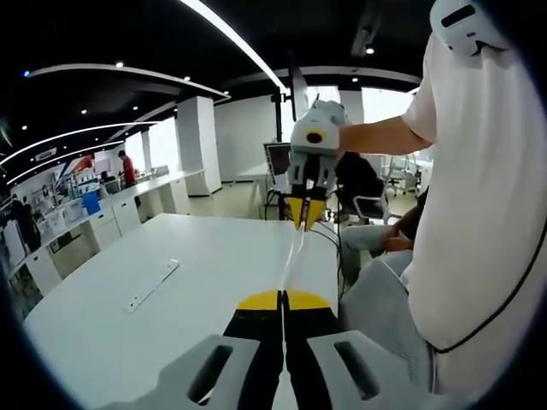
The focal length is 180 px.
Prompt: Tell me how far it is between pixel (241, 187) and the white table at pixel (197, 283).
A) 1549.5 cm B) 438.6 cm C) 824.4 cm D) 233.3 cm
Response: B

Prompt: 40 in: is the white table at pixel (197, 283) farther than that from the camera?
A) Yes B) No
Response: B

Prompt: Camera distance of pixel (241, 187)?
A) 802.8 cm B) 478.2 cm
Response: B

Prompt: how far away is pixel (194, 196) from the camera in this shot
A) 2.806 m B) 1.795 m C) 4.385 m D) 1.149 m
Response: C

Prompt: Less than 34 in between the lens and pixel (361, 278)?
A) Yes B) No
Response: A

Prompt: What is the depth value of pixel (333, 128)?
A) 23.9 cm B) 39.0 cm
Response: A

